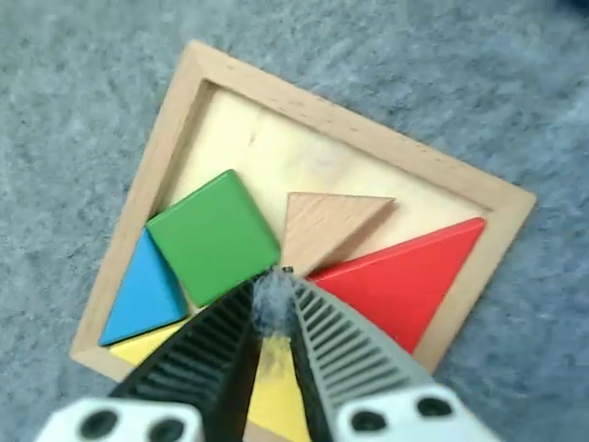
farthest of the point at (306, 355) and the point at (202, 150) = The point at (202, 150)
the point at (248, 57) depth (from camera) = 0.139 m
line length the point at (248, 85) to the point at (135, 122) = 0.044 m
